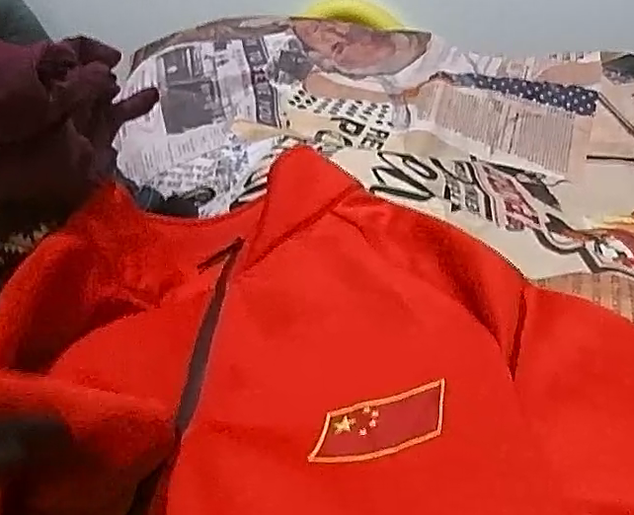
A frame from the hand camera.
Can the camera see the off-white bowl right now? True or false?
false
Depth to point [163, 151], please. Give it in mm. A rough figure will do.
Close to 609 mm.
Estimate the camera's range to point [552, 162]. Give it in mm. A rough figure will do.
It's 615 mm away.
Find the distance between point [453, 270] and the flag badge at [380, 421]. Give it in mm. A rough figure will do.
They're about 100 mm apart.
